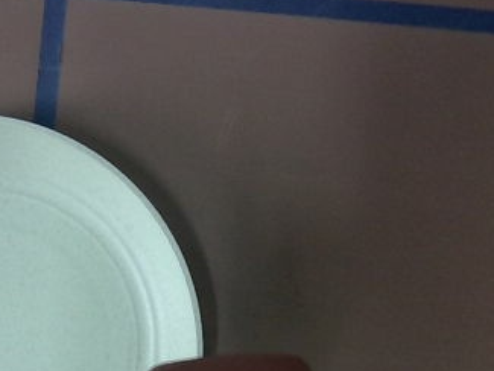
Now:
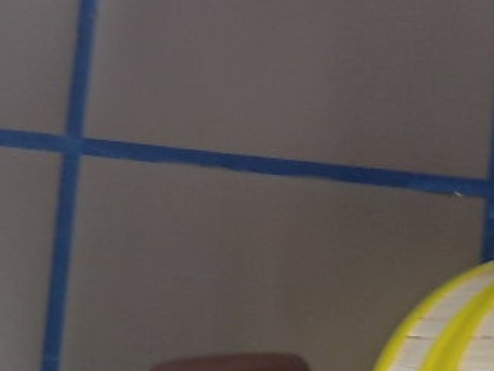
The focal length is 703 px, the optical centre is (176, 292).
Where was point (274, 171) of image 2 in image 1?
out of view
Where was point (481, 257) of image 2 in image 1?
out of view
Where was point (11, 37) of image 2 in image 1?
out of view
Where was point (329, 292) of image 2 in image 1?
out of view
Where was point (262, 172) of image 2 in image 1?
out of view
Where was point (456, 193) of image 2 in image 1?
out of view
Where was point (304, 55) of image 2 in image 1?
out of view
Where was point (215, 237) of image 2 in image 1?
out of view
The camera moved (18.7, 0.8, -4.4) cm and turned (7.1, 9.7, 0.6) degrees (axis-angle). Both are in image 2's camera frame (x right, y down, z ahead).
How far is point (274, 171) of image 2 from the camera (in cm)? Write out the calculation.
Same point in image 1: out of view, so can't triangulate
Depth ≈ 38.7 cm
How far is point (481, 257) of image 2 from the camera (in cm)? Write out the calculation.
Same point in image 1: out of view, so can't triangulate
Depth ≈ 39.4 cm
